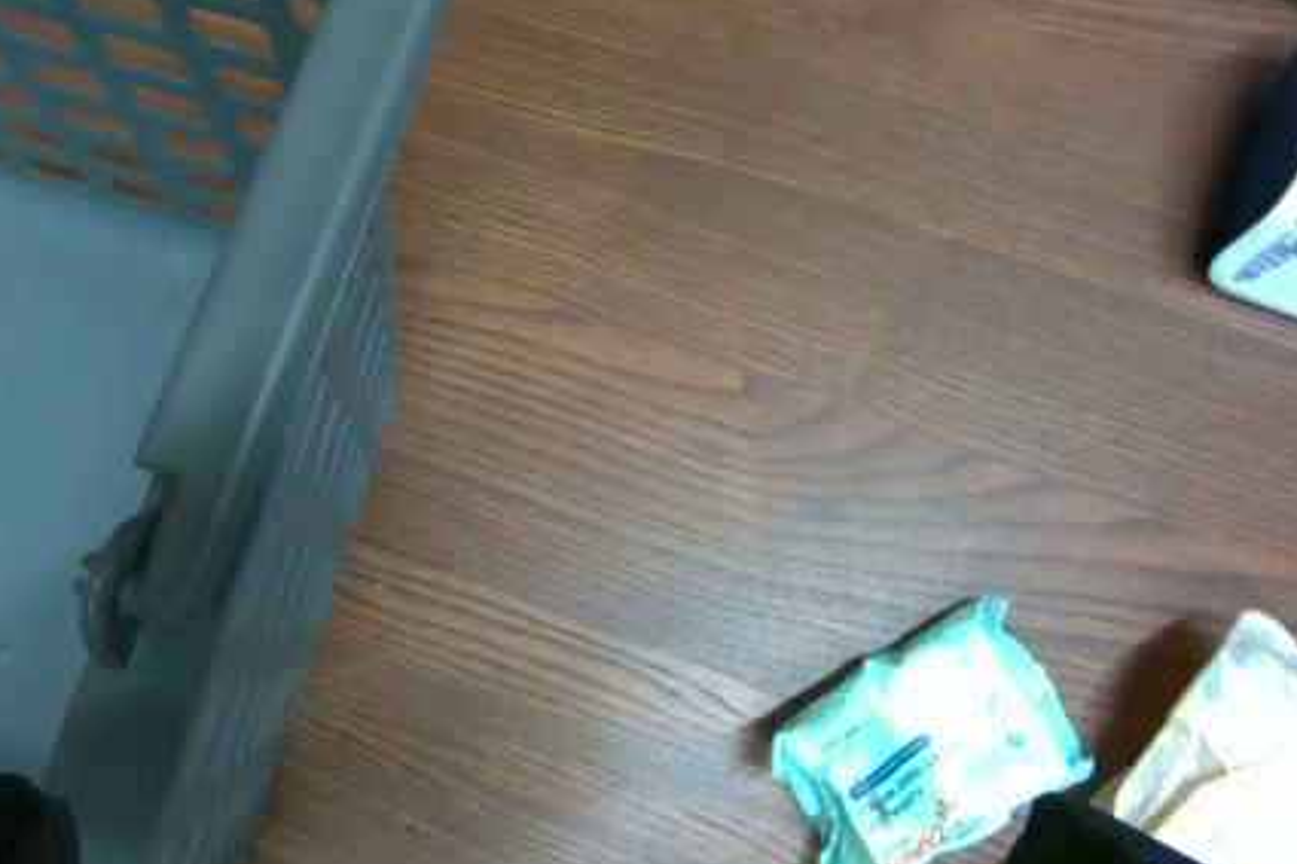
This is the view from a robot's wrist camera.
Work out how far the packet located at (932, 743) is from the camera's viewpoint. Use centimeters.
36.7 cm.

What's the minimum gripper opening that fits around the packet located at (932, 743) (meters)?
0.103 m.

